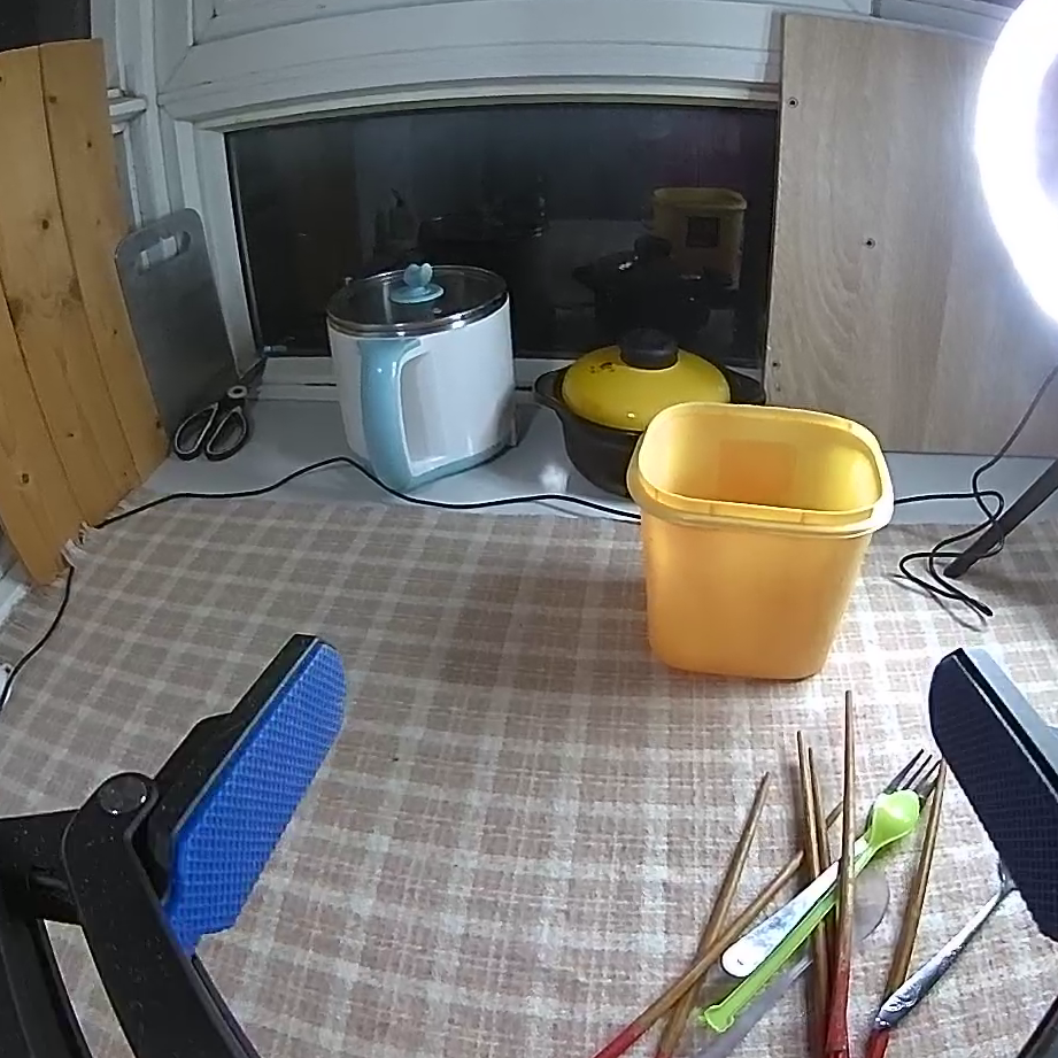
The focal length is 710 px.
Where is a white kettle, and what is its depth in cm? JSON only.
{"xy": [427, 376], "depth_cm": 56.4}
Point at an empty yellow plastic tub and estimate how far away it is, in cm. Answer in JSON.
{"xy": [761, 543], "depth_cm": 36.2}
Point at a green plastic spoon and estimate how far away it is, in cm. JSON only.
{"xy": [828, 904], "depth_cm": 28.3}
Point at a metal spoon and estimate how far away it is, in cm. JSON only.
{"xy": [944, 960], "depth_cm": 25.6}
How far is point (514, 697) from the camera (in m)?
0.415
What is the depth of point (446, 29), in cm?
55.6
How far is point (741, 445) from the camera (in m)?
0.455
